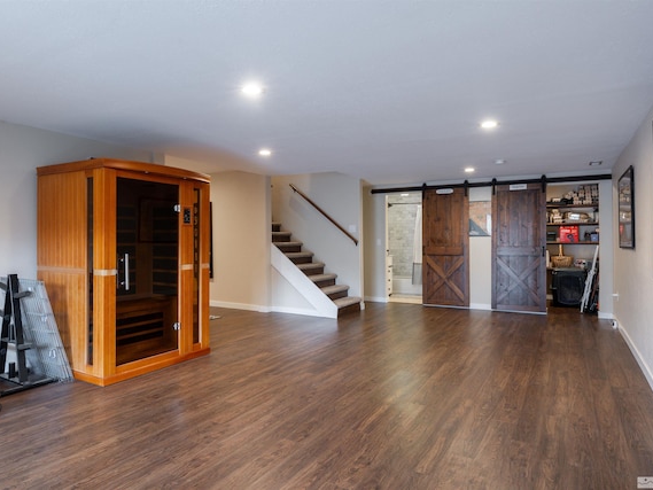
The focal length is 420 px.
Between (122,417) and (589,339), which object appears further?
(589,339)

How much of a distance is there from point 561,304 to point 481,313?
6.08 ft

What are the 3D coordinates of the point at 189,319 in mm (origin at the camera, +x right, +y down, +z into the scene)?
(-1394, 760, 4289)

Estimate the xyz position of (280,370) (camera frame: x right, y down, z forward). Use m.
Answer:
(-0.44, 1.18, 4.00)

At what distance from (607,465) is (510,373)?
159cm

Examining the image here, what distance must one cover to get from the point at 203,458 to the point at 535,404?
237cm

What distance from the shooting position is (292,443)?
2551 mm

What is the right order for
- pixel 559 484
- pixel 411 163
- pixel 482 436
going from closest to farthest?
pixel 559 484 → pixel 482 436 → pixel 411 163

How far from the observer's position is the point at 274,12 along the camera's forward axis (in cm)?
196

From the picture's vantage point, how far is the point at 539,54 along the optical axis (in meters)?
2.48

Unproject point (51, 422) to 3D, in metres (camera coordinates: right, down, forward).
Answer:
(-1.85, 1.19, 2.80)

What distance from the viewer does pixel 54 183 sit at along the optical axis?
3827 mm

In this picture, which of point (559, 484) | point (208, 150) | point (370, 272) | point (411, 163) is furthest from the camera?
point (370, 272)

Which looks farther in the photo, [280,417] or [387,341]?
[387,341]

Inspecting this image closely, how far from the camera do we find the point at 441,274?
7.75 metres

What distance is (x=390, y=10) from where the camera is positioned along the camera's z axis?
6.51 ft

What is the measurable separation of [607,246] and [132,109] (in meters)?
6.78

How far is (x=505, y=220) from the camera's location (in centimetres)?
726

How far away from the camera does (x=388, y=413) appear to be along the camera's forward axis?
2.99 meters

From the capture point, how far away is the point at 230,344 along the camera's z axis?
493 cm

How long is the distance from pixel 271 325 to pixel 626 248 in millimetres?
4486

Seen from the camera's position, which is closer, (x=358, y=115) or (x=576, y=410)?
(x=576, y=410)

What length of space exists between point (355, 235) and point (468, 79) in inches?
187
